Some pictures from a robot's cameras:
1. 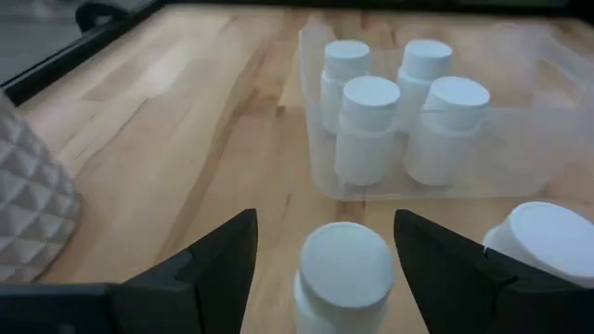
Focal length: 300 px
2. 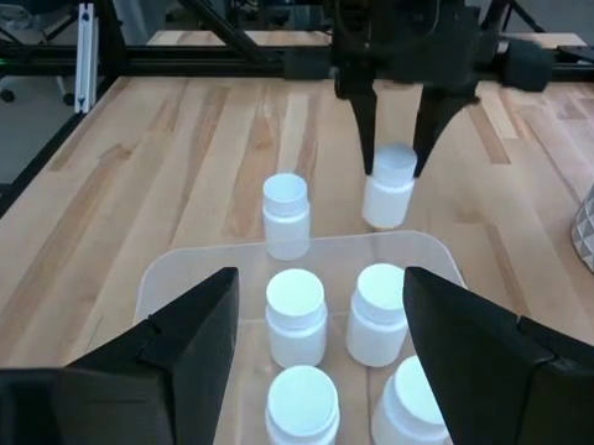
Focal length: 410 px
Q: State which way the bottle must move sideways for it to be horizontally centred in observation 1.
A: Left.
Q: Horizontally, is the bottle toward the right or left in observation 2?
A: Right.
